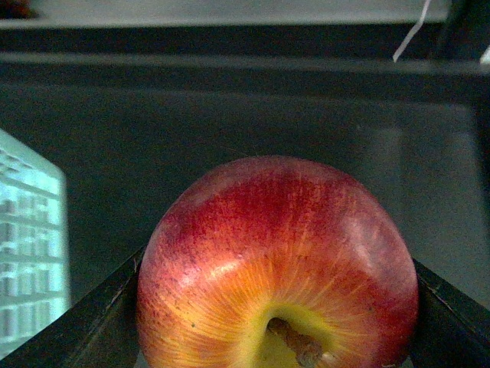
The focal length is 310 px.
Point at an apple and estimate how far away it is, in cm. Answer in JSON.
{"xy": [276, 260], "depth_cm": 6.1}
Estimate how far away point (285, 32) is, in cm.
56.7
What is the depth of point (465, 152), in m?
0.464
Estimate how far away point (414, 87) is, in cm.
48.7
